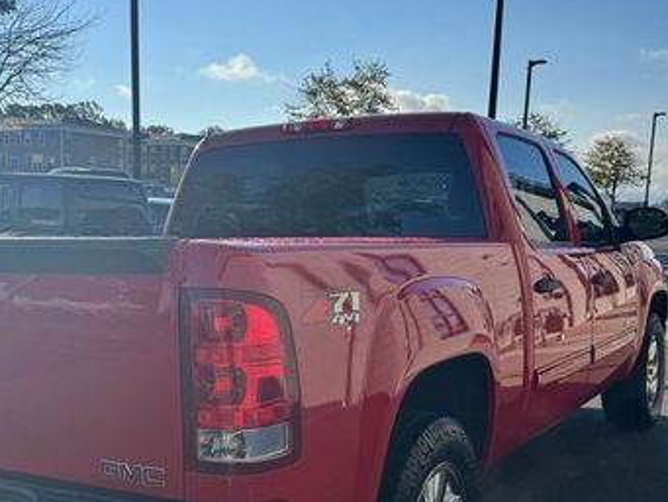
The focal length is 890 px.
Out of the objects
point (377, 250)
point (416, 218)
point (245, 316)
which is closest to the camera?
point (245, 316)

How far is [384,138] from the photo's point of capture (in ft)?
13.5

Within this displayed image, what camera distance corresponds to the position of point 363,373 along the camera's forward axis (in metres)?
2.59

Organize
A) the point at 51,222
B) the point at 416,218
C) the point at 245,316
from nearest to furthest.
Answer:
1. the point at 245,316
2. the point at 416,218
3. the point at 51,222

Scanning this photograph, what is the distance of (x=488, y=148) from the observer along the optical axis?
4007mm

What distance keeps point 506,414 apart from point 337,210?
1.18 metres

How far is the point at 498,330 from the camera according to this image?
352cm

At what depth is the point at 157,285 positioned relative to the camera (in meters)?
2.27

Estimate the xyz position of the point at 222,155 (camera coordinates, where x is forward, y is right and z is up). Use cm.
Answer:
(449, -56, 47)

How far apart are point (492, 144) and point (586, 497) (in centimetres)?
220

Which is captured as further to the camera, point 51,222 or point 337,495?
point 51,222

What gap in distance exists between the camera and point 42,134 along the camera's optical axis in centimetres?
8004

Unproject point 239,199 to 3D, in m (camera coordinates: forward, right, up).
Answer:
(4.37, -0.46, 0.25)

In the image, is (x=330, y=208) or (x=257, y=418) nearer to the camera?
(x=257, y=418)

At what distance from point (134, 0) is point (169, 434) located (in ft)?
46.1

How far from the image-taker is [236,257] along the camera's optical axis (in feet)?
7.40

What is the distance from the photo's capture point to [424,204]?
13.3 feet

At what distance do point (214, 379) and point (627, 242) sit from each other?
416 centimetres

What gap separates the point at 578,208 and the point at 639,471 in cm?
171

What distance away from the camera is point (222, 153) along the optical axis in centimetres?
449

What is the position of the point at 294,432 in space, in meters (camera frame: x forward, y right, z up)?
(2.34, -0.10, -0.48)

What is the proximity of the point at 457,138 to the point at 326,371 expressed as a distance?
1.86 metres

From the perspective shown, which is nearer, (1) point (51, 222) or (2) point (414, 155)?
(2) point (414, 155)
